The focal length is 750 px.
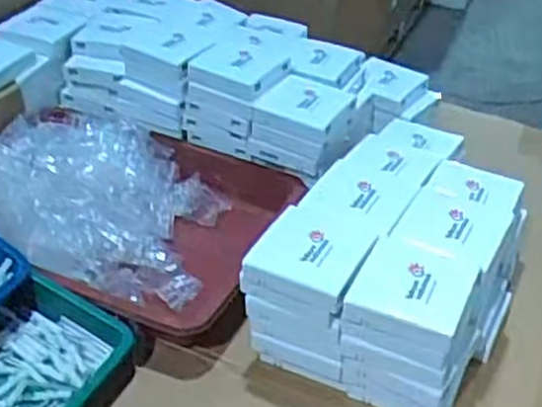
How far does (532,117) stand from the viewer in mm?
2803

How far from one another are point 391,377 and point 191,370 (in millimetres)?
177

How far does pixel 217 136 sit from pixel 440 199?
26.8 cm

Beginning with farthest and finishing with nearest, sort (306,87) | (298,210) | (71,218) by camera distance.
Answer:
(306,87) > (71,218) > (298,210)

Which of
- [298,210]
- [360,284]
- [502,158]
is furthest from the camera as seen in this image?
[502,158]

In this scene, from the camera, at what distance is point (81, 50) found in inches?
34.01

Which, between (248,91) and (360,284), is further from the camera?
(248,91)

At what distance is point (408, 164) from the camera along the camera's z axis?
74.0 centimetres

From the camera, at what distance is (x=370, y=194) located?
2.181 feet

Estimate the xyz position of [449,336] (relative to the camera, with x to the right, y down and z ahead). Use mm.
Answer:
(129, 96, 541)

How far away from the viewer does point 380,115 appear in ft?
2.814

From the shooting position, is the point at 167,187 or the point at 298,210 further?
the point at 167,187

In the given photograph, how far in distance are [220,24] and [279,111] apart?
19.8 centimetres

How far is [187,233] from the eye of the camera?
0.796m

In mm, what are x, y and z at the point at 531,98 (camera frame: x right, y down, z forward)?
(946, -381, 2717)

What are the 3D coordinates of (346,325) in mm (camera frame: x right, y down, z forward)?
(59, 96, 589)

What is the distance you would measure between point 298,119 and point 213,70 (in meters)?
0.107

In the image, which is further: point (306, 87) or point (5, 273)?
point (306, 87)

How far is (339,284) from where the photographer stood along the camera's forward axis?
57.6 centimetres

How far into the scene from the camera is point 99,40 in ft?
2.798

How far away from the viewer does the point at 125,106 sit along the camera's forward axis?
33.53 inches

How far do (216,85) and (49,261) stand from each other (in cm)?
24.6

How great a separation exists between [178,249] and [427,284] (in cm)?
30.7
